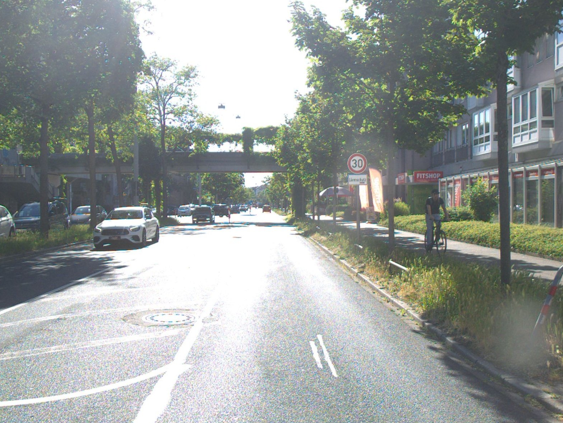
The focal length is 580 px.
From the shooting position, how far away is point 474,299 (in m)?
7.09

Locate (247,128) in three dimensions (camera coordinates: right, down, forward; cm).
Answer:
(-326, -754, 5517)

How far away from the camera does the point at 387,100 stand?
13162mm

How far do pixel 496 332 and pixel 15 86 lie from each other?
22.1 meters

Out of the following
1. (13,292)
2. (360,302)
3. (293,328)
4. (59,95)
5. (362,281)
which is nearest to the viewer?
(293,328)

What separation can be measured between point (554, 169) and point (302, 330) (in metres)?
18.6

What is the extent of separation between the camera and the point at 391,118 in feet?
44.7

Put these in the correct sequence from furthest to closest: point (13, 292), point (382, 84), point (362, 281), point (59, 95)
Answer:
point (59, 95), point (382, 84), point (362, 281), point (13, 292)

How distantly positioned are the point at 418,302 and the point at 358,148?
434 inches

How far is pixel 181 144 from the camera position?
49.4 meters

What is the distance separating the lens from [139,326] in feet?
24.4

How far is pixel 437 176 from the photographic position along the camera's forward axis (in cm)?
3997

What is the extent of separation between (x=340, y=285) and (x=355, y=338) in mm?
4750

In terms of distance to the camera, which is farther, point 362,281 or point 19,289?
point 362,281

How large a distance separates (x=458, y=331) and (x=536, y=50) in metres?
3.61

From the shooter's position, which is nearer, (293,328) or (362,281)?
(293,328)

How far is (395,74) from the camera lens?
12.4 m

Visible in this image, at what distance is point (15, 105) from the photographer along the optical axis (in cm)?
2235

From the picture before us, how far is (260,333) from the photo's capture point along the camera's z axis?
7.22 m

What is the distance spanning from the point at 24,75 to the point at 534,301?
23549mm

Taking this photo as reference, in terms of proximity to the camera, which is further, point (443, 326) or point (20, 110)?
point (20, 110)

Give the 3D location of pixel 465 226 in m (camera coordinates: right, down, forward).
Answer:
(6.95, 0.55, 22.04)

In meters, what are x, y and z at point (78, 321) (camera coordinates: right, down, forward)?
(-2.70, 1.39, 7.70)
